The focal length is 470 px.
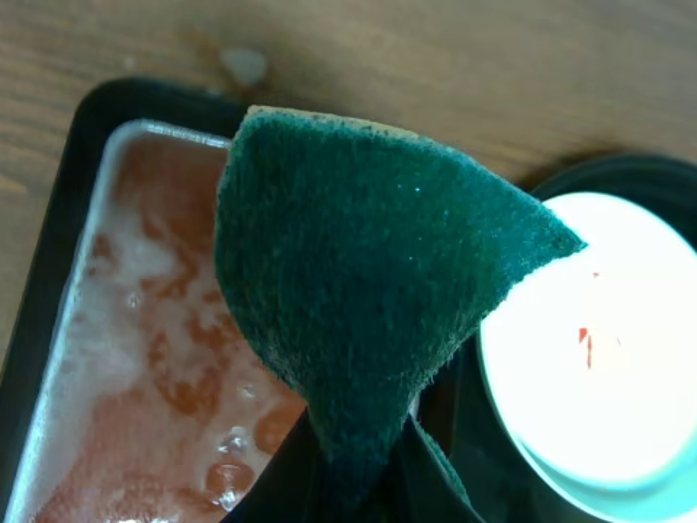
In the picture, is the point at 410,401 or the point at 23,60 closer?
the point at 410,401

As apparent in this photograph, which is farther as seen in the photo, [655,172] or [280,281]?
[655,172]

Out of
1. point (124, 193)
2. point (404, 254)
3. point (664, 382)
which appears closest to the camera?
point (404, 254)

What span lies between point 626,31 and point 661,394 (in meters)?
0.28

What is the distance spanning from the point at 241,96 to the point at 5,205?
0.13 m

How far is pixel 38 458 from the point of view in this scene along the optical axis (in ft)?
0.64

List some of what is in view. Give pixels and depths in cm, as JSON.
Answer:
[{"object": "dark green sponge", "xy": [366, 276], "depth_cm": 7.4}]

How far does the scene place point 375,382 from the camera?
0.07 meters

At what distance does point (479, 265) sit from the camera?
0.251 feet

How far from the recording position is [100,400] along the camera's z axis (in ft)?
0.68

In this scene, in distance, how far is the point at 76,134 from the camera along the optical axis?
8.54 inches

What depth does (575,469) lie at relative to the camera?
25.6cm

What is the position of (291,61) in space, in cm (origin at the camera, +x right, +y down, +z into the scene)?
(-3.3, -11.6, 27.4)

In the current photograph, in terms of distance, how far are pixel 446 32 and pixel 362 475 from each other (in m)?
0.31

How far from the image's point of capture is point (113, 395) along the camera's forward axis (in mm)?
209

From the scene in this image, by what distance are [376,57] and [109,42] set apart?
150 mm

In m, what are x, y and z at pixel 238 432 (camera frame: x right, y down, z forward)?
(-0.052, 0.080, 0.222)

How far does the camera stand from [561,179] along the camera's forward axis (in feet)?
0.96
